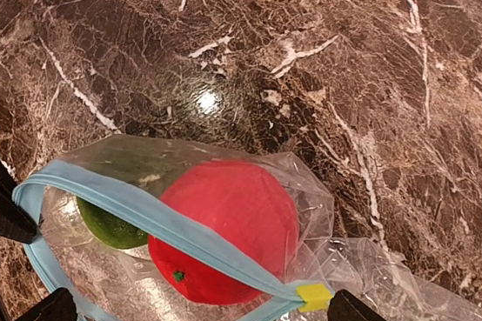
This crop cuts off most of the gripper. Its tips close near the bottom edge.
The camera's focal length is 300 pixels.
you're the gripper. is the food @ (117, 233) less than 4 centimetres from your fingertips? No.
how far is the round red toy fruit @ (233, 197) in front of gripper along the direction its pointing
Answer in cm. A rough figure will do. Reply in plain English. Something like 5 centimetres.
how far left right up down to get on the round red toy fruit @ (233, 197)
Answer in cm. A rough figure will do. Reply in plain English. 1 centimetre right and 2 centimetres up.
